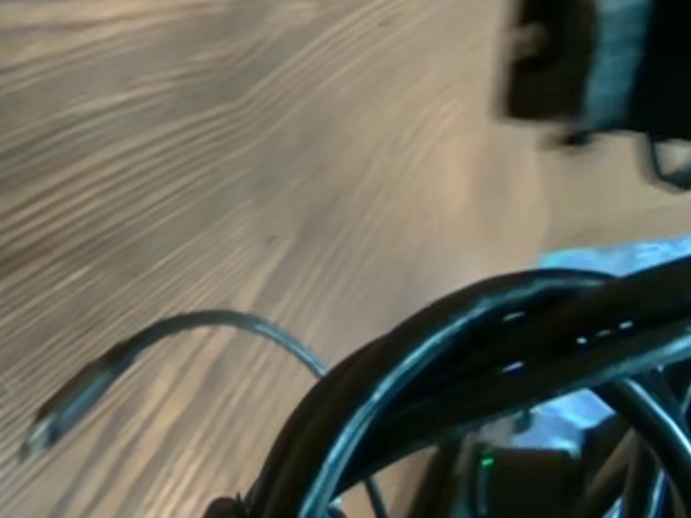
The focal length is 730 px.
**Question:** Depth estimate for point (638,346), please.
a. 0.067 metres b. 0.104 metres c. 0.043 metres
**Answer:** b.

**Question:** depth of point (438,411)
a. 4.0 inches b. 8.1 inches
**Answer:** a.

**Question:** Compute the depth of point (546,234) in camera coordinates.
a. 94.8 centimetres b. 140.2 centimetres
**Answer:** a.

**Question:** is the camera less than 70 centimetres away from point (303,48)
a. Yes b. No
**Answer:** a.

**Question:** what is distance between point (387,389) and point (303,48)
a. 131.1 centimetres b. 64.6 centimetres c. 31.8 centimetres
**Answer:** c.

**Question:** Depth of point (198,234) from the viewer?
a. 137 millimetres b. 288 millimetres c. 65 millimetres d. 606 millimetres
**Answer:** b.

